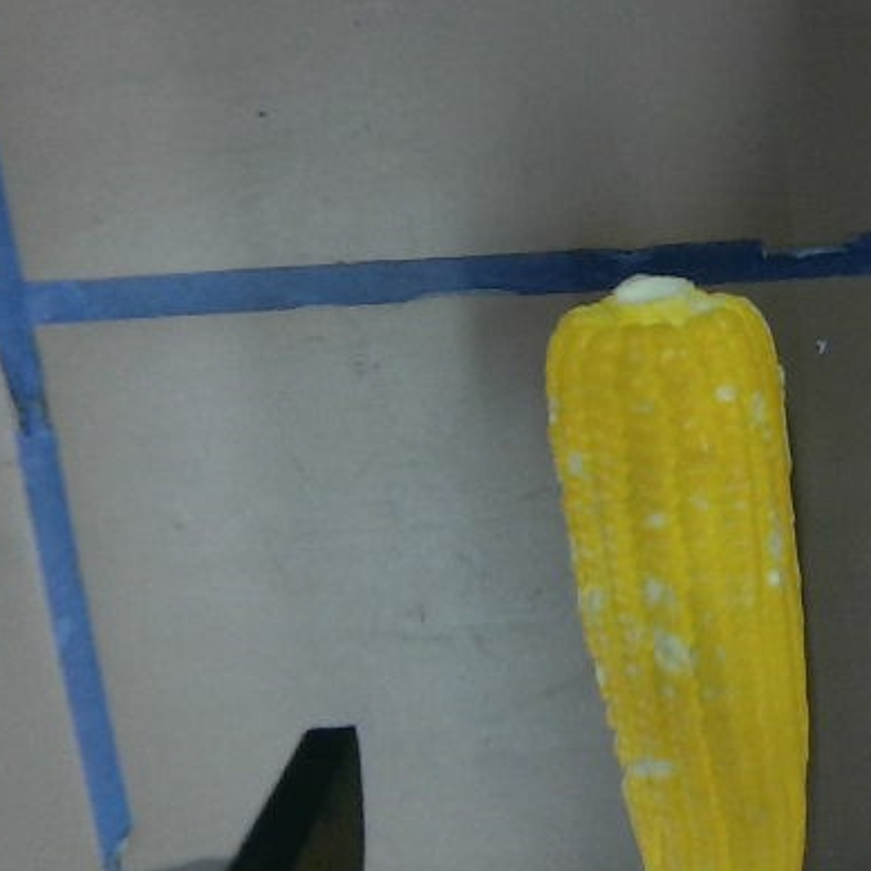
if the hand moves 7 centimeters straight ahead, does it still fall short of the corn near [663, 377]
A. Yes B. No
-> B
